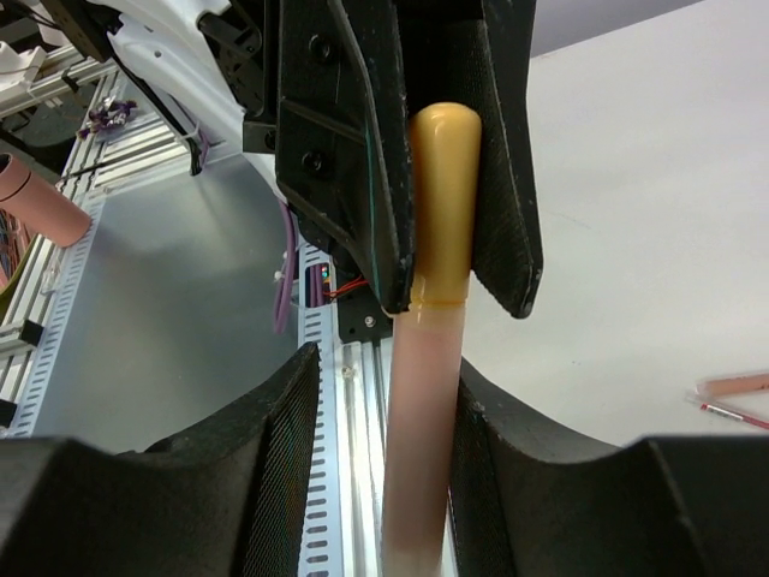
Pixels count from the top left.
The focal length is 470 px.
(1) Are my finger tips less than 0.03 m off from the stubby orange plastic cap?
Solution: no
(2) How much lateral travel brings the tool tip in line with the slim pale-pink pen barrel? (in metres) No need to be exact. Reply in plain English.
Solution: The side-to-side move that centers the gripper on the slim pale-pink pen barrel is 0.01 m right.
